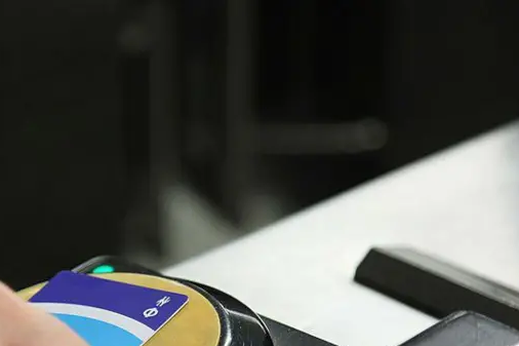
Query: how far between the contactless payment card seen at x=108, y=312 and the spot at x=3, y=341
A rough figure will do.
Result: 10 centimeters
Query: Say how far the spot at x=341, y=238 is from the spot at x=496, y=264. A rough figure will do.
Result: 9 centimeters
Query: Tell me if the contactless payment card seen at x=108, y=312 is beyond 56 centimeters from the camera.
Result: yes
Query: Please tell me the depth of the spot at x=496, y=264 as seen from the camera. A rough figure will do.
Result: 96 centimeters
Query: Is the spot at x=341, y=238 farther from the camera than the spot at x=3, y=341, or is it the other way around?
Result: the spot at x=341, y=238
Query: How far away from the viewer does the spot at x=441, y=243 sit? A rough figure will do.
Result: 99 centimeters
